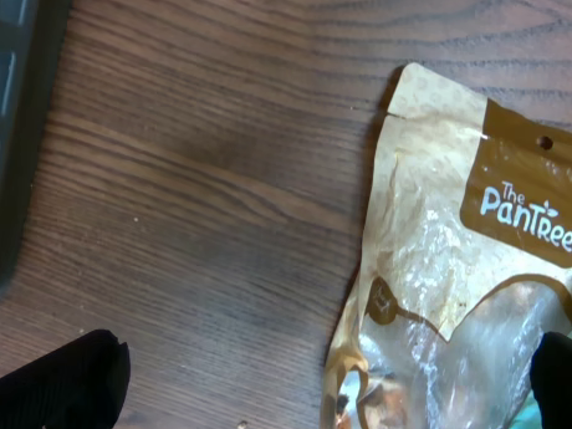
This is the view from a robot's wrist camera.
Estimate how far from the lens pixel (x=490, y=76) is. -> 189mm
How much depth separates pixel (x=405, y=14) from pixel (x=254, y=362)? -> 52mm
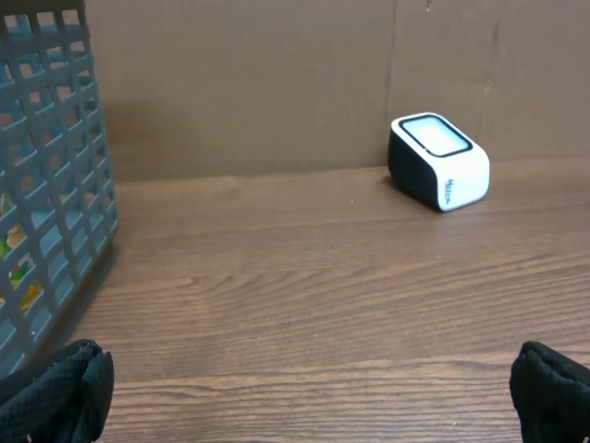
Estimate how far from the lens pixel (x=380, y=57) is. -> 555mm
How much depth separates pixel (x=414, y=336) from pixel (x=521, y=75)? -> 247mm
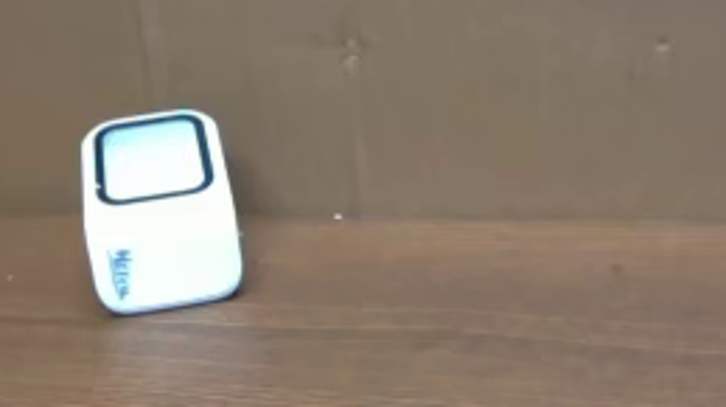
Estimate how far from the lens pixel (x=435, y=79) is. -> 607mm
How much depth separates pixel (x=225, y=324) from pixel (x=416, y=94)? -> 92mm
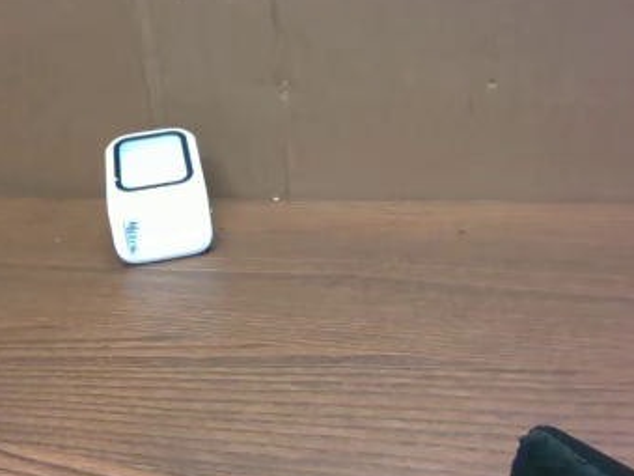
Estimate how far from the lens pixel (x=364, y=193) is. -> 635mm
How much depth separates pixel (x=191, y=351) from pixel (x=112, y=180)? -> 117mm
